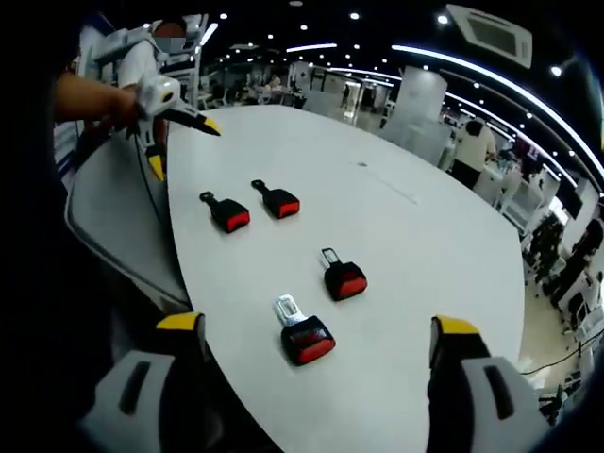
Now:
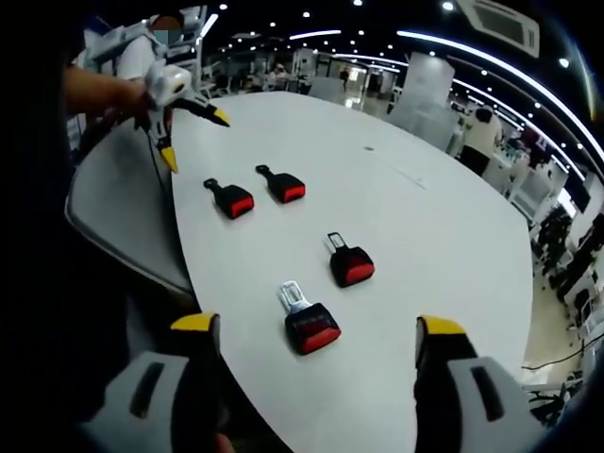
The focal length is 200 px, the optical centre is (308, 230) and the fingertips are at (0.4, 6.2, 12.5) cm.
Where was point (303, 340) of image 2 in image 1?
[299, 352]
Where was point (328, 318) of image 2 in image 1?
[324, 330]
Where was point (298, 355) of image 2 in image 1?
[295, 365]
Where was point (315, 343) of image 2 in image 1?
[311, 354]
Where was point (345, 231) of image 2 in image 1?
[339, 247]
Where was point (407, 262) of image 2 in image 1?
[398, 276]
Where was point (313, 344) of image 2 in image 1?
[309, 355]
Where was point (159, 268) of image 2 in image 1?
[155, 278]
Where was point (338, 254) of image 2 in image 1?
[332, 269]
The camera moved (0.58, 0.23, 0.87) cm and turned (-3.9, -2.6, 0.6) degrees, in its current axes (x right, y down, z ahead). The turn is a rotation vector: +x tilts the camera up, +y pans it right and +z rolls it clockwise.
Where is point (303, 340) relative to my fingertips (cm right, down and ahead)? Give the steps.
In image 1: (299, 352)
Lens distortion: too large to triangulate
Depth by eye: about 18.0 cm
Right of the camera: about -0.5 cm
Down from the camera: about 11.1 cm
From the fingertips = (right, down, depth) - fingertips = (-0.5, 11.1, 18.0) - (0.4, 6.2, 12.5) = (-0.9, 4.9, 5.5) cm
Between the fingers? no
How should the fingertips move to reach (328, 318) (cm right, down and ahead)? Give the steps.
In image 1: (324, 330)
Lens distortion: small
Corrected for the turn = (324, 330) rotated by (3.9, 2.6, -0.6) degrees = (333, 314)
Disparity in x = 333 - 328 = 5 px, too small to triangulate
Depth by eye: about 19.8 cm
Right of the camera: about 2.2 cm
Down from the camera: about 9.4 cm
From the fingertips = (right, down, depth) - fingertips = (2.2, 9.4, 19.8) - (0.4, 6.2, 12.5) = (1.8, 3.2, 7.3) cm
Between the fingers? no
